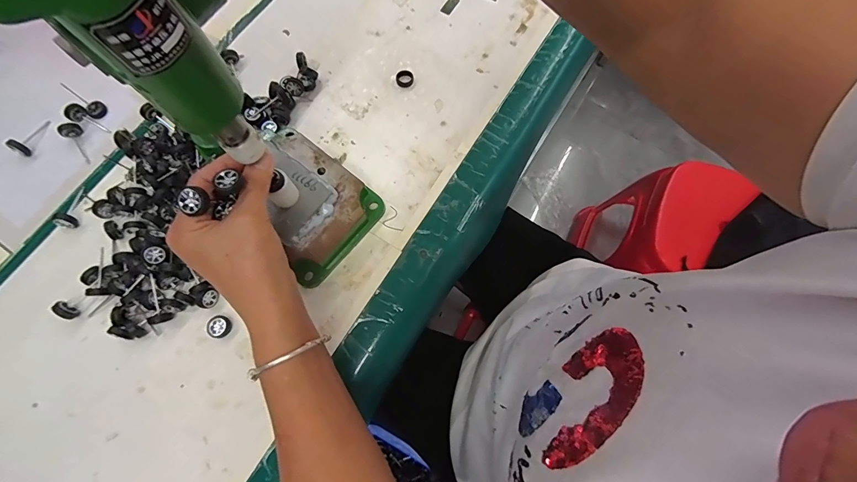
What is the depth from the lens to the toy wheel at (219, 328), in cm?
36.0
